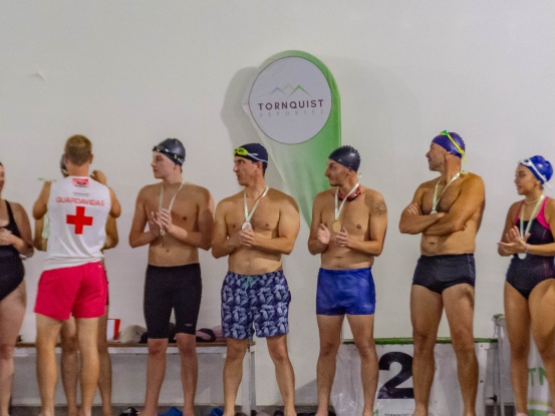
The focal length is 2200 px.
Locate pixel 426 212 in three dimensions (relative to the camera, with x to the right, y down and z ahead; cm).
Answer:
(102, 3, 1514)

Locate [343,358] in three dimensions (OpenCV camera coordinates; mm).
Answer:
(479, 1090, 15908)

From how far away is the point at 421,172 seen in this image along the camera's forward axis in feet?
57.6

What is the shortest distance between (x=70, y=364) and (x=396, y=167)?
333 centimetres

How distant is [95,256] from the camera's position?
1495 centimetres

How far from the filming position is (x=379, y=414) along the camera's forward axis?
15762 mm

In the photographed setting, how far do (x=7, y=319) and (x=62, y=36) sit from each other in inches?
142

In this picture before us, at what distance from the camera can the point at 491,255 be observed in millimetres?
17365

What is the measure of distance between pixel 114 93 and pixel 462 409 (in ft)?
14.7

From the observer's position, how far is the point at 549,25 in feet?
56.6

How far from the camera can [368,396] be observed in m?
15.1

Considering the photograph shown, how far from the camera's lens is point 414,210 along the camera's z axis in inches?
589

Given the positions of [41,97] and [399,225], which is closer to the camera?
[399,225]

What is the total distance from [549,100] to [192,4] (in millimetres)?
3106

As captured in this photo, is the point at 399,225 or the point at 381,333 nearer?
the point at 399,225

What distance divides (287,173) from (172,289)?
216 centimetres

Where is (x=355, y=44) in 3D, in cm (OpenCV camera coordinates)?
(63, -132, 1775)

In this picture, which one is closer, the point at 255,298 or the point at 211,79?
the point at 255,298

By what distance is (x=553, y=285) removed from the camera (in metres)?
14.7

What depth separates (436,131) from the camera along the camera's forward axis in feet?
57.4

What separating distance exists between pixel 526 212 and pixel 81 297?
3.08 meters
